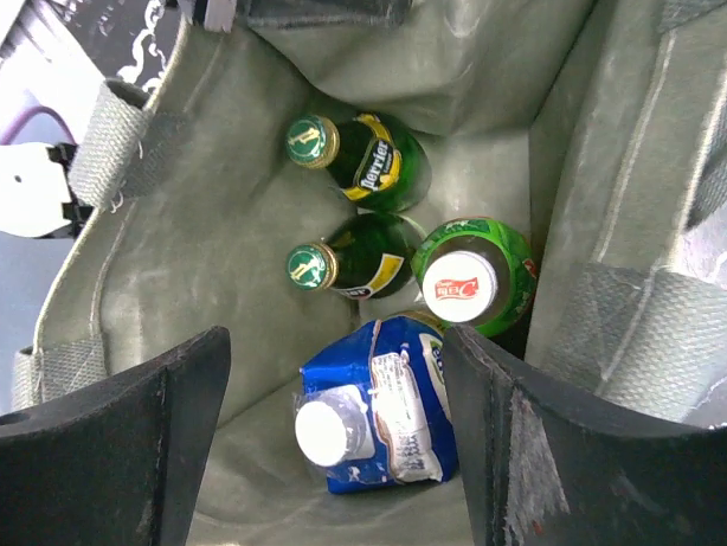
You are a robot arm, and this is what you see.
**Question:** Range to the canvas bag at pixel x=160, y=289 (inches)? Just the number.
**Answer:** 9.7

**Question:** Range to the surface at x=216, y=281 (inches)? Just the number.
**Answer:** 11.1

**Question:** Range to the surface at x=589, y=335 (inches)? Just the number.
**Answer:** 5.6

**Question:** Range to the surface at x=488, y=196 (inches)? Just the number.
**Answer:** 15.6

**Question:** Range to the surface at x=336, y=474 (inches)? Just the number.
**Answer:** 8.0

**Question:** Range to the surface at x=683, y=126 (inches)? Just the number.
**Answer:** 5.0

